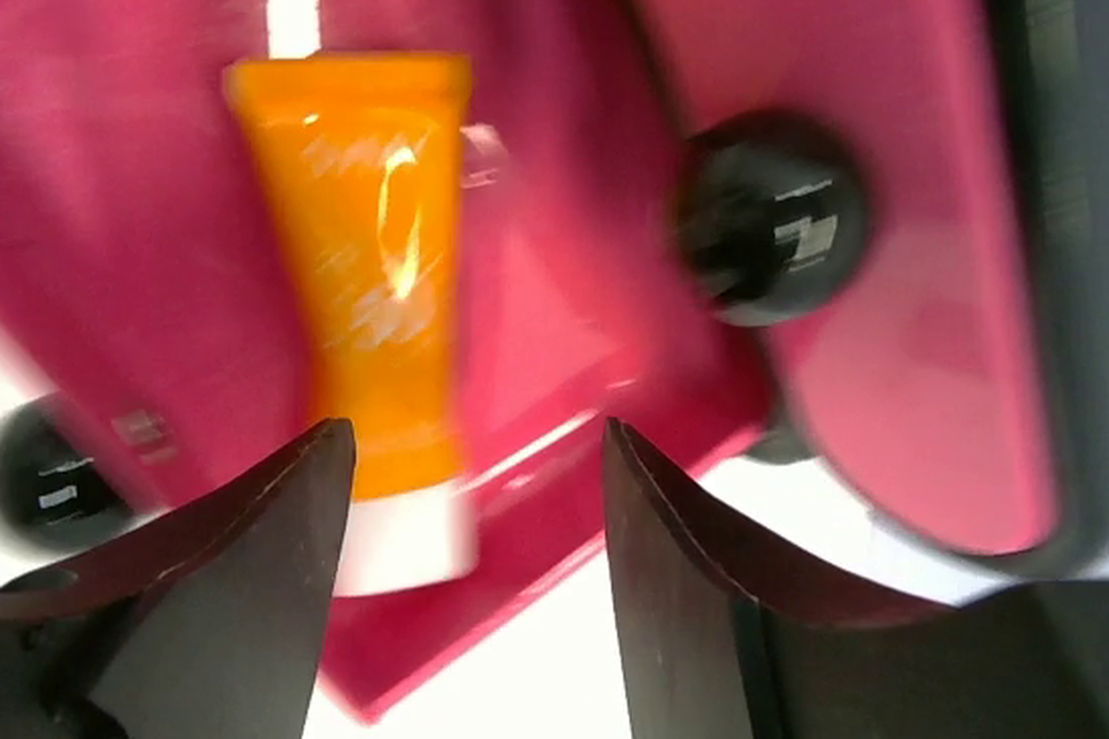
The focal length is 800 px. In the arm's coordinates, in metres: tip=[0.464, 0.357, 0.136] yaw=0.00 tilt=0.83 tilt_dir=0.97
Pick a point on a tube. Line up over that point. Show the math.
Tube: at (353, 134)
Spot straight below the gripper: (420, 404)
Gap right in the image ~ -0.013 m
Gap up in the image ~ 0.055 m
Image right, in the arm's axes = (cos(yaw), sin(yaw)) = (cos(0.00), sin(0.00)) = (1.000, 0.000)
Image up, in the arm's axes = (-sin(yaw), cos(yaw)) = (0.000, 1.000)
Move = gap right * image right + gap up * image up = -0.013 * (1.000, 0.000) + 0.055 * (0.000, 1.000) = (-0.013, 0.055) m
Goal = tip + move = (0.464, 0.357) + (-0.013, 0.055) = (0.451, 0.412) m
Length of the move = sqrt((-0.013)**2 + 0.055**2) = 0.057 m
Lined up already (within 0.02 m)? 0.057 >= 0.02, so no
